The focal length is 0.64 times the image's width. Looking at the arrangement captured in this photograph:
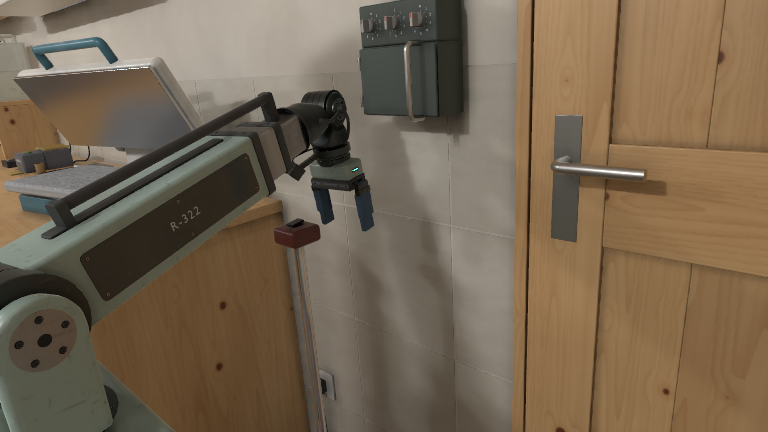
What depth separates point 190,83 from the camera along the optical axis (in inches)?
58.73

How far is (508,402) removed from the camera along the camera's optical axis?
39.13 inches

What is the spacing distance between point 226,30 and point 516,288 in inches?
38.59

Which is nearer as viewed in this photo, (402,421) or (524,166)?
(524,166)

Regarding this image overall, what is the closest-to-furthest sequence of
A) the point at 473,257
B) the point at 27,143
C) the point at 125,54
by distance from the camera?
the point at 473,257
the point at 125,54
the point at 27,143

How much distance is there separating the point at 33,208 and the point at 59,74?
14.95 inches

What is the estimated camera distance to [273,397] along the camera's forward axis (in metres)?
1.42

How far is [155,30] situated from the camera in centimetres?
155.0

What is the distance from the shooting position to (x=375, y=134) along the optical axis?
1043mm

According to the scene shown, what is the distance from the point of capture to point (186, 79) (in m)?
1.50

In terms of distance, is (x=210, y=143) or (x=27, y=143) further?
(x=27, y=143)

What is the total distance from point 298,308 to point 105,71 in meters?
0.77

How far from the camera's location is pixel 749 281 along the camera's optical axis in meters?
0.66

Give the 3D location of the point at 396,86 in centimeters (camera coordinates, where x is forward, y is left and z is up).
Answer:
(86.7, -2.2, 22.5)

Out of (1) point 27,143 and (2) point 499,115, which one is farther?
(1) point 27,143

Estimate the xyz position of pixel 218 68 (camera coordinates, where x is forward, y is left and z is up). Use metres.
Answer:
(1.372, 0.455, 0.406)

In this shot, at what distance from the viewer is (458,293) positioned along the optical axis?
1006 millimetres

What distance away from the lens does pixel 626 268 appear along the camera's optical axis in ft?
2.49

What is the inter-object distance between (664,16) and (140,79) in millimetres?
1018

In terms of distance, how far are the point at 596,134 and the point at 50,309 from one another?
2.299ft

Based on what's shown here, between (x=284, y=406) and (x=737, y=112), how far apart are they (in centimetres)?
130.9

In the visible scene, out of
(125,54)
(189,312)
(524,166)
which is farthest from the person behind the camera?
(125,54)

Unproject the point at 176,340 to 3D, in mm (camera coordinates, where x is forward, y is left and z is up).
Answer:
(1174, 488, -293)
